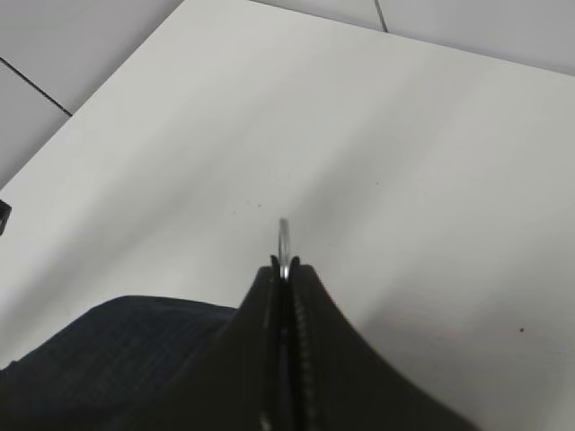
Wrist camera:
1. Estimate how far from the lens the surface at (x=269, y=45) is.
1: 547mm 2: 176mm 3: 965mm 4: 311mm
1: 547mm
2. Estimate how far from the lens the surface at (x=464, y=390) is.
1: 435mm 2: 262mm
2: 262mm
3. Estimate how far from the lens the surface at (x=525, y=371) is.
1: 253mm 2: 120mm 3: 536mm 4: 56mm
1: 253mm
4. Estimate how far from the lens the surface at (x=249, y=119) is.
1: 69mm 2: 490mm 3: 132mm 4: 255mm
2: 490mm
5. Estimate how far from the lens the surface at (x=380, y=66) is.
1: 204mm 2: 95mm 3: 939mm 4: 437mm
4: 437mm
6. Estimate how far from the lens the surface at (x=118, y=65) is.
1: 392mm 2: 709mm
2: 709mm
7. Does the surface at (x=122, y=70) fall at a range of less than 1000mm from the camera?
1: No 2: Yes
2: Yes
